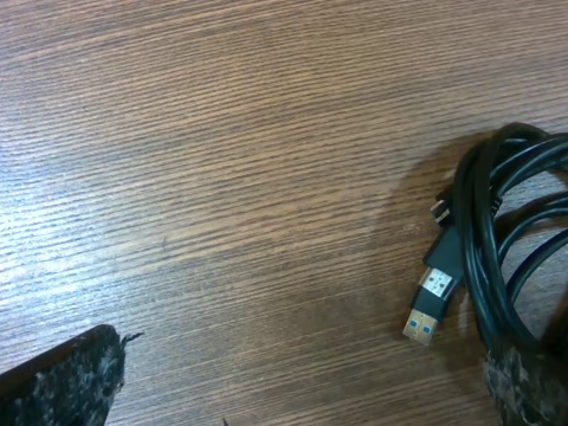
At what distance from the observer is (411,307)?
0.567ft

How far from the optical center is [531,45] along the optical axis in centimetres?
18.5

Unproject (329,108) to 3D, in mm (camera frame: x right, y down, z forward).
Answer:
(22, -50, 181)

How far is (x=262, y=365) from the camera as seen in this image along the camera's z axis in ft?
0.570

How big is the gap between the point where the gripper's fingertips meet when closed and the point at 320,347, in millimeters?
85

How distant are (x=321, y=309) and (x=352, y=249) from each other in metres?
0.031

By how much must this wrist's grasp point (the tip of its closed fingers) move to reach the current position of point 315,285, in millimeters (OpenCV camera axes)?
(9, -1, 81)

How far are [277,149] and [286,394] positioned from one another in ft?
0.367

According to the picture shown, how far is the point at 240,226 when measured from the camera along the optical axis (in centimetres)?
17.7

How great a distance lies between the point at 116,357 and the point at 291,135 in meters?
0.119

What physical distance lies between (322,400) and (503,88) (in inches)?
6.86

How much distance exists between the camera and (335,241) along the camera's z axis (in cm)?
17.7

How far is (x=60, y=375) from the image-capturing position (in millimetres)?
76

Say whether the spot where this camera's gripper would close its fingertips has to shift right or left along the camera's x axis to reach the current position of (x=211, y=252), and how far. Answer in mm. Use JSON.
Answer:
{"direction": "left", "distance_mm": 38}

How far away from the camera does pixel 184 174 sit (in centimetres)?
17.8

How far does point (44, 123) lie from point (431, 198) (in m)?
0.181

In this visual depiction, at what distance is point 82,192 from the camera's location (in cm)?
17.6

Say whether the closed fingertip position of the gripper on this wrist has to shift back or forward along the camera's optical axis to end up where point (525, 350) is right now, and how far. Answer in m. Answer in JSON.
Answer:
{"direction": "back", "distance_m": 0.017}

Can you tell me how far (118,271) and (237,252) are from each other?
53 millimetres

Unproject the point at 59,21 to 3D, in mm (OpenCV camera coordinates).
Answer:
(-102, -87, 181)

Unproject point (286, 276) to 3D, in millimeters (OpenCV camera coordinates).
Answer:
(2, 29, 176)

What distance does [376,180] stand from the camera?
0.589 ft
